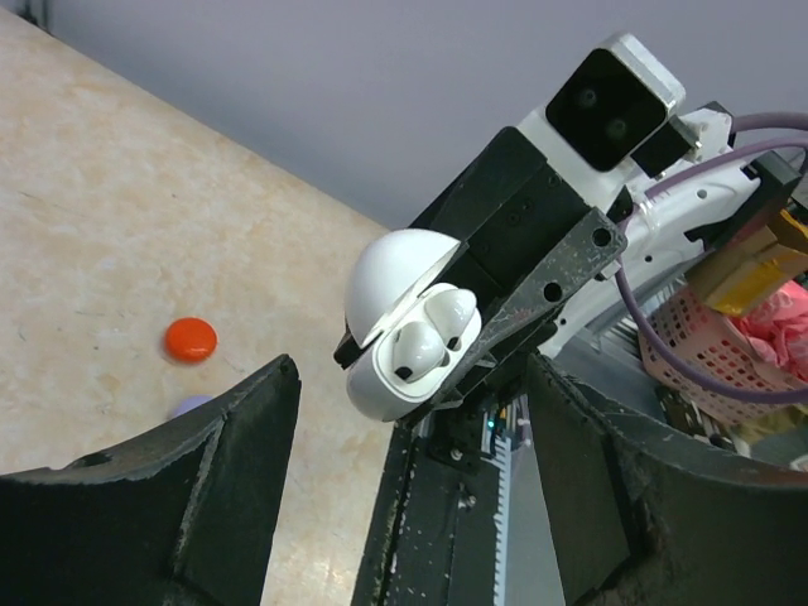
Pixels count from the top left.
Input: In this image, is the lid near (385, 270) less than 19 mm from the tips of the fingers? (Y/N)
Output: N.
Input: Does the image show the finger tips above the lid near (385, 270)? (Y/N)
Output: N.
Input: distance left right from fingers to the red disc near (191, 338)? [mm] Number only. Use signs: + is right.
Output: -220
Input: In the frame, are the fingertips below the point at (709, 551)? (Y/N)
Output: N.
